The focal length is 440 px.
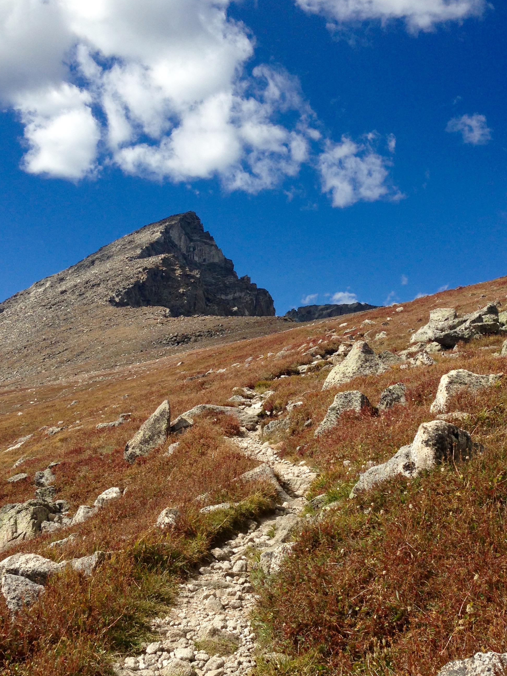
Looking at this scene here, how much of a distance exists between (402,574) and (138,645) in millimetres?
3988

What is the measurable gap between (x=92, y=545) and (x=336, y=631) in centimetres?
576

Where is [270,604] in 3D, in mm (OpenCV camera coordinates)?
(278, 4219, 7150)

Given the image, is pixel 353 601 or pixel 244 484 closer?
pixel 353 601

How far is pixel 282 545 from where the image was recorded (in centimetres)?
823

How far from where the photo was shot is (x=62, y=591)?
7.17 meters

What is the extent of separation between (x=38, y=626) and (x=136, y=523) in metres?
4.07

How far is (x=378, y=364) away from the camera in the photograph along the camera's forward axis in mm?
20120

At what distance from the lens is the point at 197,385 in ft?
114

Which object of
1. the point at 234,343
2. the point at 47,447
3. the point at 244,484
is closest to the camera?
the point at 244,484

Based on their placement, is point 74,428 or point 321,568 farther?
point 74,428

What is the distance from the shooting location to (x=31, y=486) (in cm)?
2245

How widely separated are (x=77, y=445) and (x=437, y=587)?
23.8 m

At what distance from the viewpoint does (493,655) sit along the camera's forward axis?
12.9 ft

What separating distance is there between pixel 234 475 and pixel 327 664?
25.0ft

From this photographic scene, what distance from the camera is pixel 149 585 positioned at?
25.7 feet

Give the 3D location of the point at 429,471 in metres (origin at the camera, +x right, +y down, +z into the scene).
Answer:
(3.06, 2.32, 7.64)

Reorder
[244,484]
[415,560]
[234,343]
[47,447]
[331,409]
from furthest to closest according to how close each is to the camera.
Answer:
[234,343]
[47,447]
[331,409]
[244,484]
[415,560]

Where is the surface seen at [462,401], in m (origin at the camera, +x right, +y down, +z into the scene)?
(5.01, 1.54, 10.45)

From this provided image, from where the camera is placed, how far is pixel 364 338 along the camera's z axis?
36152 millimetres

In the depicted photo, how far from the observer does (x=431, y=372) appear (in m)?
15.7

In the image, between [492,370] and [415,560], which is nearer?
[415,560]

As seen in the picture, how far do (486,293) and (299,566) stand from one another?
4665 centimetres
